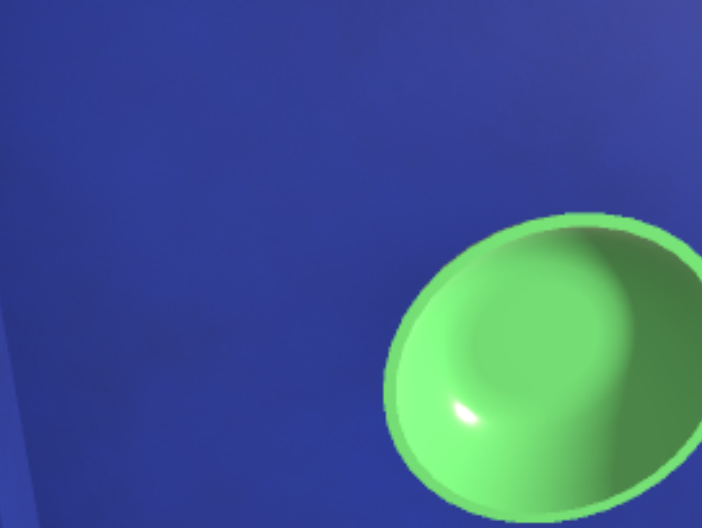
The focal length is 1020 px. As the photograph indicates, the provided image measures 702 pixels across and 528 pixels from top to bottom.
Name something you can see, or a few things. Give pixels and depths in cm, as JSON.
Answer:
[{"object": "tray", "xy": [418, 91], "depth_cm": 24.3}, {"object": "bowl", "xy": [560, 368], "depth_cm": 26.9}]

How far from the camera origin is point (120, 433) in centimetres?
26.8

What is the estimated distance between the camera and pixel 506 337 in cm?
26.5

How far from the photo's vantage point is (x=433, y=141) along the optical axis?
0.248 meters

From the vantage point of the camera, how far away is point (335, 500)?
283 mm
